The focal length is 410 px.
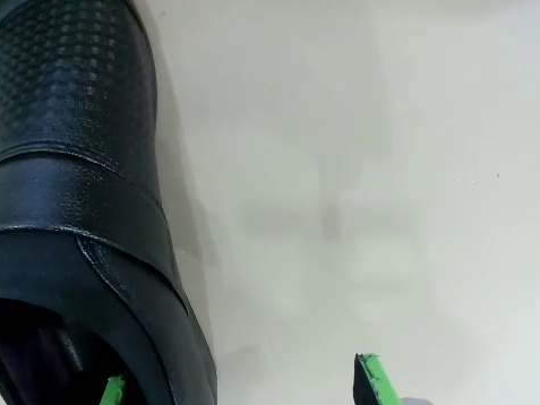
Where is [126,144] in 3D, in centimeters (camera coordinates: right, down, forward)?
(-4.4, -1.9, 12.1)

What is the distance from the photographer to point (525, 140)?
188 mm

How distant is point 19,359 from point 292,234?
0.128 m

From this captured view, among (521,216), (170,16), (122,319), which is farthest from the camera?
(521,216)

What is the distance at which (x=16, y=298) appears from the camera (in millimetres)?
87

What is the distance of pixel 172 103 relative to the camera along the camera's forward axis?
0.180 meters

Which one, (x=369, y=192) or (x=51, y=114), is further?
(x=369, y=192)

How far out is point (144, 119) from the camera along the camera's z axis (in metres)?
0.134

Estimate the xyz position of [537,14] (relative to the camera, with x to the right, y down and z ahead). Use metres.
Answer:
(0.148, -0.107, 0.177)

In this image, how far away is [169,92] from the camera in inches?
7.03

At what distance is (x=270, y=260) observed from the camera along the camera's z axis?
7.60 inches

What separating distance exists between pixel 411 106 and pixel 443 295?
9.8 centimetres

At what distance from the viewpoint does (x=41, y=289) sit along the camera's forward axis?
89mm

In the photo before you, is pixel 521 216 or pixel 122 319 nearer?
pixel 122 319

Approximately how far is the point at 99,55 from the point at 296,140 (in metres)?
0.094

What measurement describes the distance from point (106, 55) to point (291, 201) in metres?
0.103

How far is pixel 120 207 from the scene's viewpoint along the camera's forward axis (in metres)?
0.110

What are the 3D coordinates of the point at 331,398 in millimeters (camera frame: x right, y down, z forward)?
(35, 108, 207)

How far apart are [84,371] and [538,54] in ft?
0.848

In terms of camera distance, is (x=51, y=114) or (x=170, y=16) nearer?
(x=51, y=114)

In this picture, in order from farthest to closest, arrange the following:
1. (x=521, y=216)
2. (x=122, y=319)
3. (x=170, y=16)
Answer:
1. (x=521, y=216)
2. (x=170, y=16)
3. (x=122, y=319)

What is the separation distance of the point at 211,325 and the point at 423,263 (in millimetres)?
112

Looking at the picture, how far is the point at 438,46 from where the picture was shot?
17.9cm
